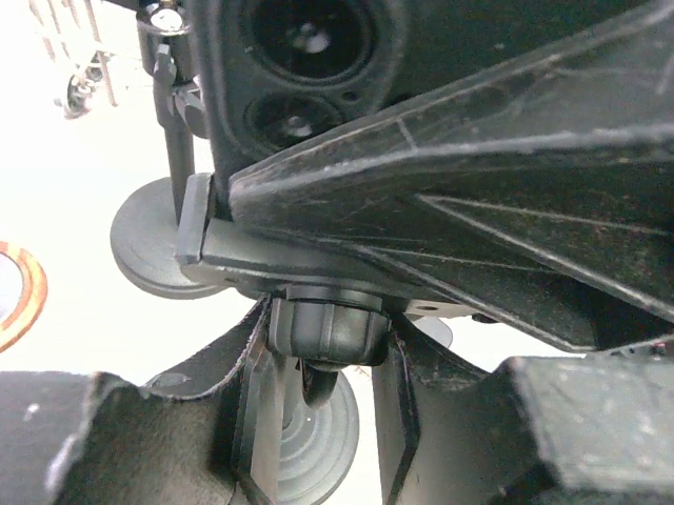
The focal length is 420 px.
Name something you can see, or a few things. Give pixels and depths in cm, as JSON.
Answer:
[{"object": "phone", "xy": [348, 68], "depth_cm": 5.5}]

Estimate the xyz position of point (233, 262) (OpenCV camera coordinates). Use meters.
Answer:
(-0.023, 0.002, 0.090)

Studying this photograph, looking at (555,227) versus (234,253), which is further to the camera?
(234,253)

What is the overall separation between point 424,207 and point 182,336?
0.26 metres

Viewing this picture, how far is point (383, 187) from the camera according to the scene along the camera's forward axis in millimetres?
63

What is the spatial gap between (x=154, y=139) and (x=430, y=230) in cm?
37.0

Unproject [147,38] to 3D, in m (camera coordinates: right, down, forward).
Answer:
(-0.086, -0.099, 0.186)

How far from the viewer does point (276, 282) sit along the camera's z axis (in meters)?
0.10

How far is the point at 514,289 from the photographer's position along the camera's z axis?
3.29 inches

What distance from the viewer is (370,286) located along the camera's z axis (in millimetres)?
96

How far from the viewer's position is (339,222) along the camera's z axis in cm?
7.6

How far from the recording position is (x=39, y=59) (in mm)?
398

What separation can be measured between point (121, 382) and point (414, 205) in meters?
0.05

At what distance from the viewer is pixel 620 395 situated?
0.03 meters

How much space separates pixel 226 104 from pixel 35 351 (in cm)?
27.7

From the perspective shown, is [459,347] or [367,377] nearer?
[367,377]

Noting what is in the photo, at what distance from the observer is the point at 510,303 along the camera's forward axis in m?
0.08

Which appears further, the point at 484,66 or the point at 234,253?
the point at 234,253
